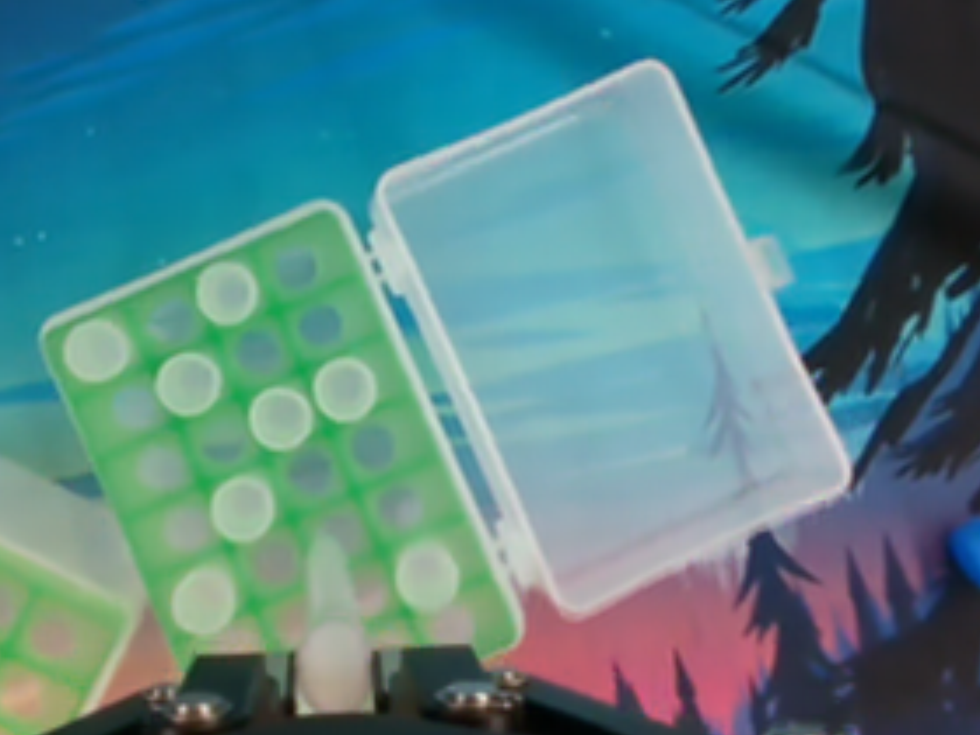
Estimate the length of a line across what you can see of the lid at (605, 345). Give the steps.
Physical size ≈ 16.0 cm
Edges: (507, 129), (703, 559)
Size in the image = √((703 − 507)² + (559 − 129)²) = 473 px
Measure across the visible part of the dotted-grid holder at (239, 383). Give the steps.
Physical size ≈ 8.5 cm
Edges: (130, 547), (432, 417)
Size in the image = √((432 − 130)² + (547 − 417)²) = 329 px
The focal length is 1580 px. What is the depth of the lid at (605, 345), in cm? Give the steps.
Distance from the camera = focal length × physical size / size in the image = 1580 × 16.0 / 473 = 53.4 cm
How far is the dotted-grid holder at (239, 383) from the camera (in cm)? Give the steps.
Distance from the camera = focal length × physical size / size in the image = 1580 × 8.5 / 329 = 40.8 cm
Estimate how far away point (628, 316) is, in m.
0.54
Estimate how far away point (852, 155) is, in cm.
53.0
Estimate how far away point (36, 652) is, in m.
0.41
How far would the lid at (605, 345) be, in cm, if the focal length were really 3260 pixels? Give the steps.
Distance from the camera = focal length × physical size / size in the image = 3260 × 16.0 / 473 = 110.3 cm
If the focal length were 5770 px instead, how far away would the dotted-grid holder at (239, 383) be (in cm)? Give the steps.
Distance from the camera = focal length × physical size / size in the image = 5770 × 8.5 / 329 = 149.1 cm
